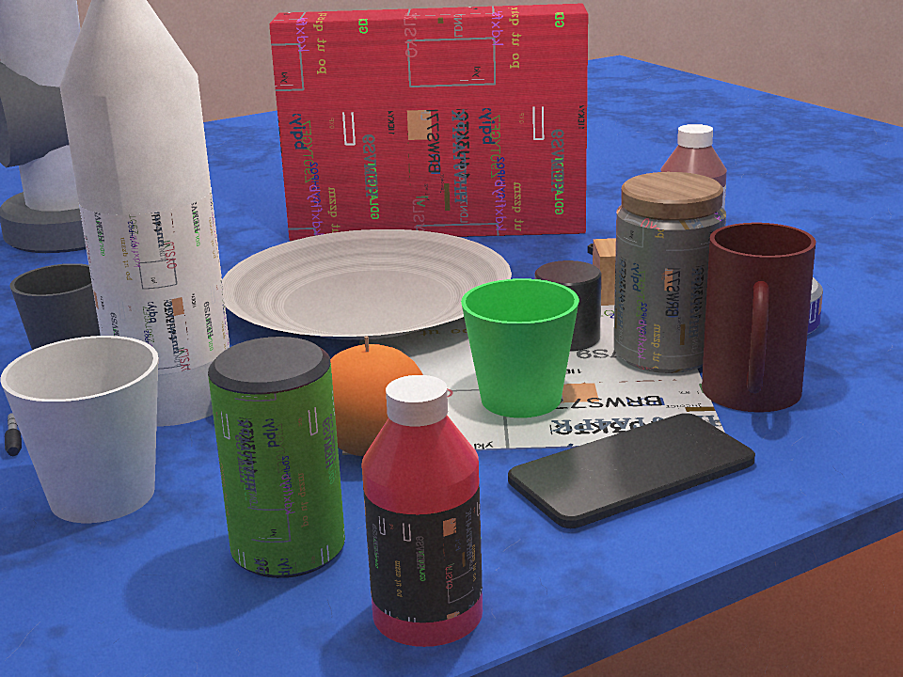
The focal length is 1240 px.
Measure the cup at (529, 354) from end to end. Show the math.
Physical size: about 10.0 cm
Edges: (515, 280), (542, 414)
Size in pixels = sqrt((542 - 515)^2 + (414 - 280)^2) = 137 px
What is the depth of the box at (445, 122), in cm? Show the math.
Physical size: about 28.8 cm
Edges: (278, 127), (586, 118)
Size in pixels = sqrt((586 - 278)^2 + (127 - 118)^2) = 308 px
Depth = focal length * physical size / size in pixels = 1240 * 28.8 / 308 = 115.9 cm
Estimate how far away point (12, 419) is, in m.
0.860
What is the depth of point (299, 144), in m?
1.166
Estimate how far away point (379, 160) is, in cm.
117.1
